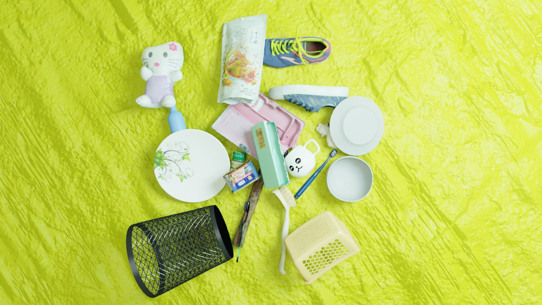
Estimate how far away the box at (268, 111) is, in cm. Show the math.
Opposite edges: (228, 105), (289, 148)
Physical size parallel to the image plane: about 22.1 cm
Size in the image = sqrt((289 - 228)^2 + (148 - 105)^2) = 75 px
Focal length: about 390 px
Distance from the camera = focal length * physical size / size in the image = 390 * 22.1 / 75 = 114.9 cm
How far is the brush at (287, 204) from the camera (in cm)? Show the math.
Opposite edges: (277, 188), (285, 273)
Physical size parallel to the image plane: about 25.7 cm
Size in the image = sqrt((285 - 277)^2 + (273 - 188)^2) = 85 px
Distance from the camera = focal length * physical size / size in the image = 390 * 25.7 / 85 = 117.9 cm
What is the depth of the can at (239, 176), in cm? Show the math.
Opposite edges: (227, 184), (255, 168)
Physical size parallel to the image plane: about 9.4 cm
Size in the image = sqrt((255 - 227)^2 + (184 - 168)^2) = 32 px
Distance from the camera = focal length * physical size / size in the image = 390 * 9.4 / 32 = 114.6 cm
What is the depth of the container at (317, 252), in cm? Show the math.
Opposite edges: (293, 263), (347, 228)
Physical size parallel to the image plane: about 18.5 cm
Size in the image = sqrt((347 - 293)^2 + (263 - 228)^2) = 64 px
Distance from the camera = focal length * physical size / size in the image = 390 * 18.5 / 64 = 112.7 cm
